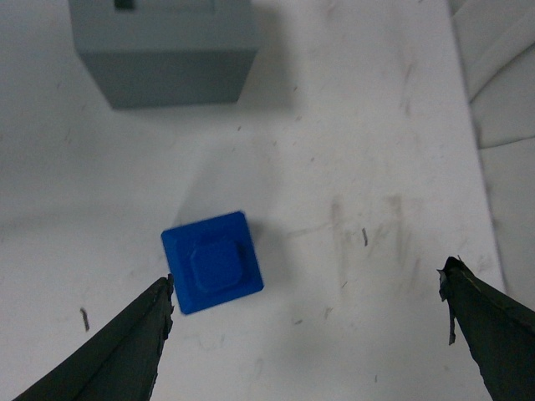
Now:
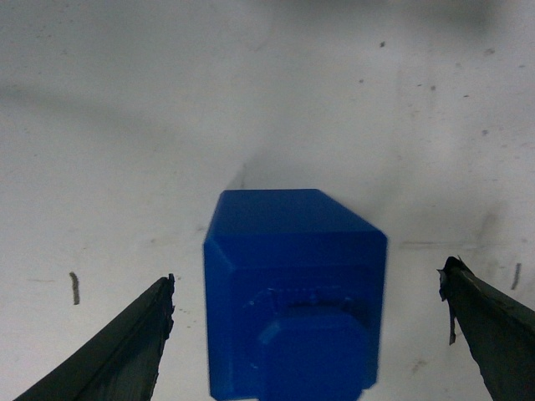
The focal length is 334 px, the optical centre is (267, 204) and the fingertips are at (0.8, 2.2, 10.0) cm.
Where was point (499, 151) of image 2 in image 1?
[324, 168]
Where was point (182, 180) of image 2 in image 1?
[142, 231]
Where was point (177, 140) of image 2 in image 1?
[134, 209]
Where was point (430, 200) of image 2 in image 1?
[295, 204]
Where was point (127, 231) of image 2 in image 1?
[114, 271]
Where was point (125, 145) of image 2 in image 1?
[101, 222]
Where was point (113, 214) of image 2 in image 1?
[102, 263]
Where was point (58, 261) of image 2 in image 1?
[71, 303]
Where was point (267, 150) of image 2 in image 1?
[189, 202]
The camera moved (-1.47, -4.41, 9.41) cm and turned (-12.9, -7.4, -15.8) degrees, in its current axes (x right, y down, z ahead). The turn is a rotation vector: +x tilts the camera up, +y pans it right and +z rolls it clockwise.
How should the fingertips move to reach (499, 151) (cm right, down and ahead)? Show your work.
Match in image 1: (324, 168)
Lens distortion: small
Corrected for the turn = (324, 168) rotated by (12.9, 7.4, 15.8) degrees = (392, 112)
Shift in x = 392 - 499 = -107 px
Pixels from centre = 392 - 267 = 125 px
Depth = (focal length * move right - pixels from centre * move ahead) / shift = (334 * (-1.47) - 125 * 9.41) / (-107) = (-490.98 - 1176.25) / (-107) = -1667.23 / (-107) = 15.6 cm
Right of the camera ≈ 11.0 cm
Down from the camera ≈ -2.5 cm
From the fingertips = (right, down, depth) - fingertips = (11.0, -2.5, 15.6) - (0.8, 2.2, 10.0) = (10.2, -4.7, 5.6) cm
Between the fingers? no
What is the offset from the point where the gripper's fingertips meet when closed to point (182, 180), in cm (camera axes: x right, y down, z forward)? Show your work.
Match in image 1: (142, 231)
Lens distortion: small
Corrected for the turn = (142, 231) rotated by (12.9, 7.4, 15.8) degrees = (195, 128)
Shift in y = 128 - 180 = -52 px
Pixels from centre = 128 - 204 = -76 px
Depth = (focal length * move down - pixels from centre * move ahead) / shift = (334 * (-4.41) - (-76) * 9.41) / (-52) = (-1472.94 - (-715.16)) / (-52) = -757.78 / (-52) = 14.6 cm
Right of the camera = (x - centre x) * depth / focal length = (182 - 267) * 14.6 / 334 = -3.7 cm
Down from the camera = (y - centre y) * depth / focal length = (180 - 204) * 14.6 / 334 = -1.0 cm
From the fingertips = (right, down, depth) - fingertips = (-3.7, -1.0, 14.6) - (0.8, 2.2, 10.0) = (-4.5, -3.2, 4.6) cm
Between the fingers? no
